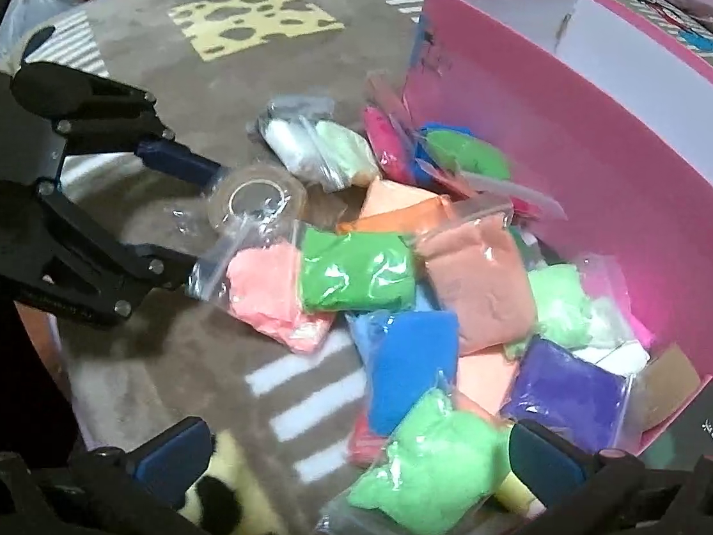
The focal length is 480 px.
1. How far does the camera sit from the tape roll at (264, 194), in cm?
Approximately 23.6 cm.
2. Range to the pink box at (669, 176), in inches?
Roughly 7.2 in.
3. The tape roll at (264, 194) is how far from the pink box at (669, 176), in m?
Somewhere around 0.202 m.
